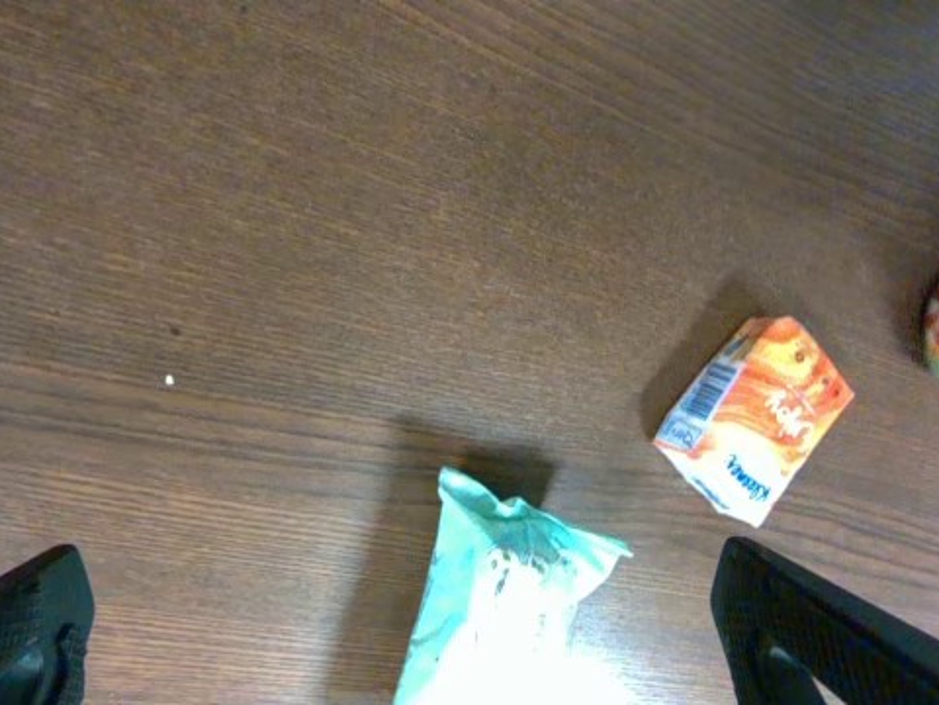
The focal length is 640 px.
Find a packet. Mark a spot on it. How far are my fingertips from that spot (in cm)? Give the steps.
Where the fingertips would meet: pixel (400, 579), depth ~ 9.5 cm
Packet: pixel (763, 402), depth ~ 25.8 cm
Ahead = object depth - fingertip depth = 25.8 - 9.5 = 16.3 cm
Right of the fingertips ~ 14.7 cm
Down from the fingertips ~ -1.4 cm
Distance = sqrt(ahead**2 + right**2 + down**2) = sqrt(16.3**2 + 14.7**2 + (-1.4)**2) = 22.0 cm
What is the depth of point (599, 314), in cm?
25.9
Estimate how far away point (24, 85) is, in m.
0.19
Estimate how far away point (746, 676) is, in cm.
8.7
